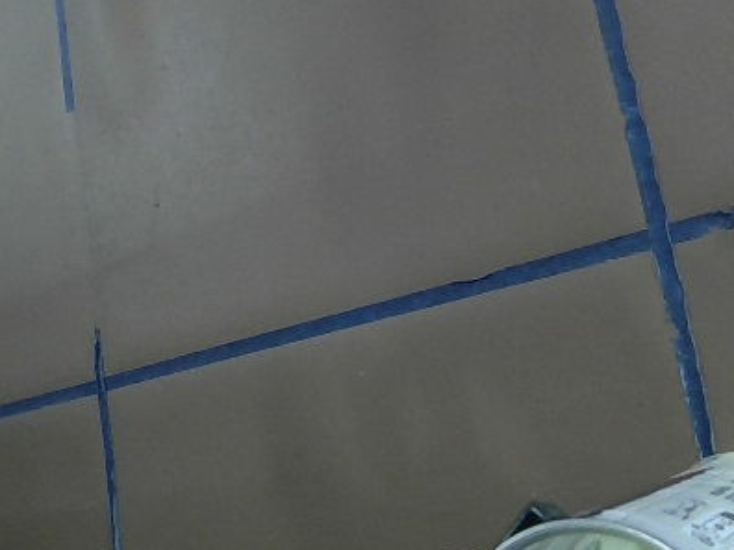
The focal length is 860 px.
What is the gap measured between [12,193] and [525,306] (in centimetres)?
44.5

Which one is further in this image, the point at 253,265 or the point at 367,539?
the point at 253,265

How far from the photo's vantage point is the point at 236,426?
21.01 inches

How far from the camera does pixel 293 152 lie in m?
0.524

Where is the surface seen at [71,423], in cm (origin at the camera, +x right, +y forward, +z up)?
(-21.3, 62.3, -10.7)

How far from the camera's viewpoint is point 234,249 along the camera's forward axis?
1.791 feet

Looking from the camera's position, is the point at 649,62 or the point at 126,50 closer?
the point at 649,62

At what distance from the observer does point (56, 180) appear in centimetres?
65.3

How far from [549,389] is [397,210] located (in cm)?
13.2

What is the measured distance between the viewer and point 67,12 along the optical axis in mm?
660

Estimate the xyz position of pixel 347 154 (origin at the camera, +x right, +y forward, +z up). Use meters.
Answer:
(-0.011, 0.501, 0.070)

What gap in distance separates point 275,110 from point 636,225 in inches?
9.47

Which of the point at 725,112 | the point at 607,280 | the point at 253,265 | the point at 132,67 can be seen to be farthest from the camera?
the point at 132,67

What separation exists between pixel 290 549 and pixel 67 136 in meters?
0.351

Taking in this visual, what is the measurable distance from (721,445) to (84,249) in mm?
453

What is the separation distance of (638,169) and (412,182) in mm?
125

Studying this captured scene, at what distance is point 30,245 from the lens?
66.5cm

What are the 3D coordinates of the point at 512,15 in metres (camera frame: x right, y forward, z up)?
(0.075, 0.446, 0.134)

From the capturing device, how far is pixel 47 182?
25.97 inches

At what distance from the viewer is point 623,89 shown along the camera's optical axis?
409 mm

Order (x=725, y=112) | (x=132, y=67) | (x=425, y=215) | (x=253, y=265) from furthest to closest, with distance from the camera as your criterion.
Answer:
(x=132, y=67) → (x=253, y=265) → (x=425, y=215) → (x=725, y=112)

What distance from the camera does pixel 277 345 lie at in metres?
0.521

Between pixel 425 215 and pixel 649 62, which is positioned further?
pixel 425 215
